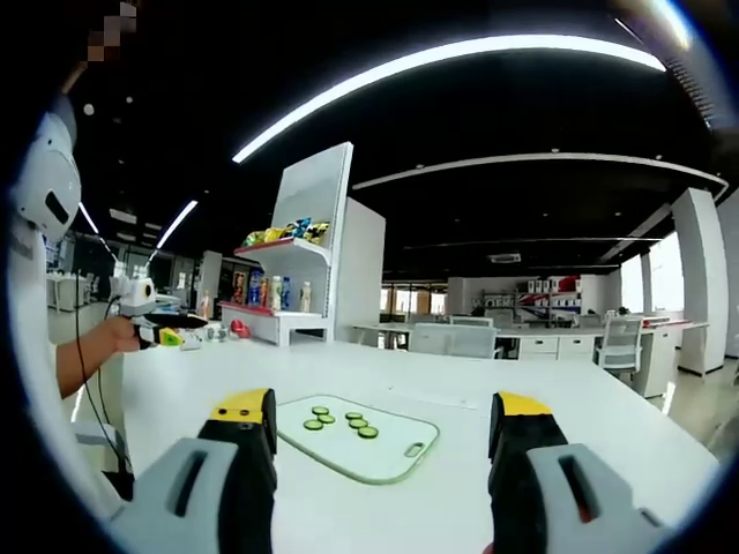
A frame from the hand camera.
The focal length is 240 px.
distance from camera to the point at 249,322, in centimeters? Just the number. 114.4
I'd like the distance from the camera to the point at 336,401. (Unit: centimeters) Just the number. 47.0
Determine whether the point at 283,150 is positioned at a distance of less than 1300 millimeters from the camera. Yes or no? no
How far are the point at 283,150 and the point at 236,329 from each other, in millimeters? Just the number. 2624
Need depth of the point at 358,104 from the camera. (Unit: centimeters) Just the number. 199.5
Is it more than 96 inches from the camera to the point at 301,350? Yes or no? no
